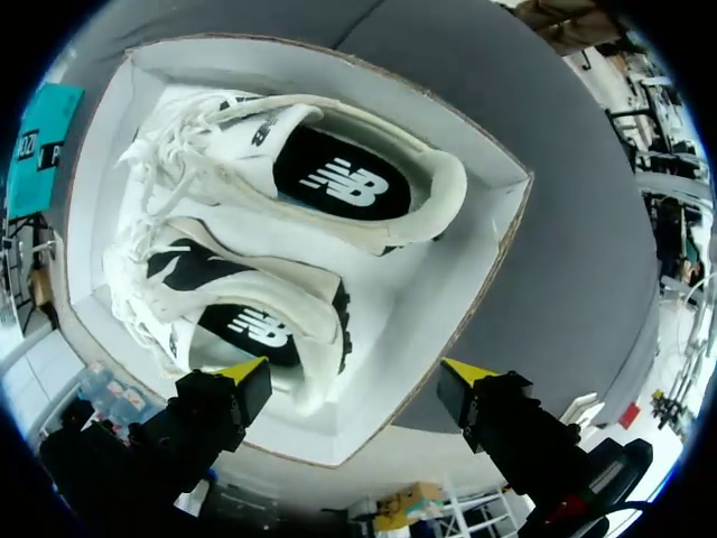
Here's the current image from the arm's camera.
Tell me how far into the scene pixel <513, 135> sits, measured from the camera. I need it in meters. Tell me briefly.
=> Pixel <513, 135> has a depth from the camera of 0.194 meters.
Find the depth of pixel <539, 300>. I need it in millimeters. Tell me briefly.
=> The depth of pixel <539, 300> is 254 millimeters.
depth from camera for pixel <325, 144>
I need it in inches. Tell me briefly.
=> From where the picture was taken, pixel <325, 144> is about 6.1 inches away.
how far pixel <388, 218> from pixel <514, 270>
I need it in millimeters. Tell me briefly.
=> The actual distance between pixel <388, 218> and pixel <514, 270> is close to 183 millimeters.
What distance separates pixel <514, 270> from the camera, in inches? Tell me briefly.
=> Measured from the camera, pixel <514, 270> is 9.4 inches away.
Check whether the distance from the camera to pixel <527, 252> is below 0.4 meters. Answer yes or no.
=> yes
